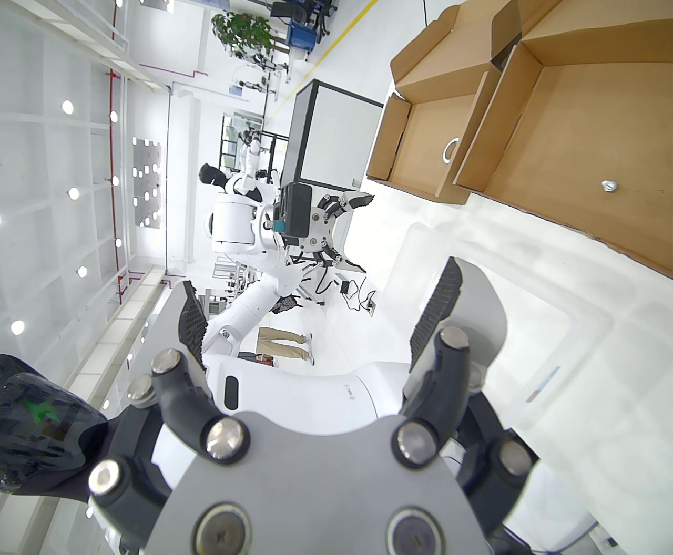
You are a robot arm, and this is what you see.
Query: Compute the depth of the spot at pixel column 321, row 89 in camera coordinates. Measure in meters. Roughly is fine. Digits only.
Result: 0.91
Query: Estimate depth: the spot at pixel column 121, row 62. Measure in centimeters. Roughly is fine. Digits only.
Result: 372
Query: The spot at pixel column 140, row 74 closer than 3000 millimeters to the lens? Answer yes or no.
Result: No.
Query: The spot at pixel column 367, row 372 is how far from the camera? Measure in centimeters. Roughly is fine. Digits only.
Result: 54
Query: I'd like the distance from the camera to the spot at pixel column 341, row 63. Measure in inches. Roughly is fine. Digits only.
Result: 121
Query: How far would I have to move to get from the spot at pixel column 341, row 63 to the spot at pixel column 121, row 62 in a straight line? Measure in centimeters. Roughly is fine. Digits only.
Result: 356
